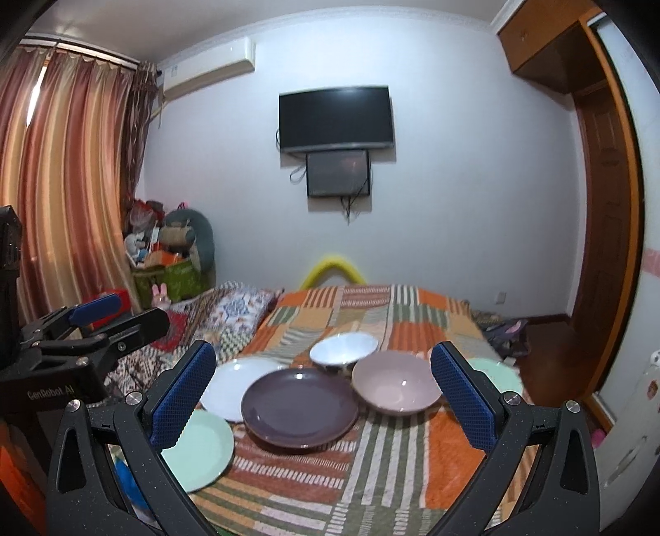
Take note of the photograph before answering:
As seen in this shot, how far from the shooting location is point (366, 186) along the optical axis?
148.5 cm

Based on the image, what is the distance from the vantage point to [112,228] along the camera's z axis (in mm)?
1333

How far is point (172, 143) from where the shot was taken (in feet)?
5.490

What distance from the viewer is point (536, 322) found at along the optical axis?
158.4cm

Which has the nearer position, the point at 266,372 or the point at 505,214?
the point at 266,372

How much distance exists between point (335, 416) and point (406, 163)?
1.541 meters

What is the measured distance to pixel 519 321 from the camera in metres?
1.252

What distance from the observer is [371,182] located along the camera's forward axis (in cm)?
153.9

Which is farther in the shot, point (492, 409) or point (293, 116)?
point (293, 116)

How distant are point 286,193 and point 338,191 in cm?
37.3

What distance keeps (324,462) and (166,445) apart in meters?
0.299

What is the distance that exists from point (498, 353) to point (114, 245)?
8.930 feet

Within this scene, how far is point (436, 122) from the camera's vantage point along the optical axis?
1.350m

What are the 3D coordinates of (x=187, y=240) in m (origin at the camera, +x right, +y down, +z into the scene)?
(-0.964, -0.244, 1.622)

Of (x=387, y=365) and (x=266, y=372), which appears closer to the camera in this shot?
(x=387, y=365)

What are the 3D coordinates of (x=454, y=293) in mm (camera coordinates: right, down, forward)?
(937, 137, 1649)

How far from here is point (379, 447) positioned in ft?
0.951

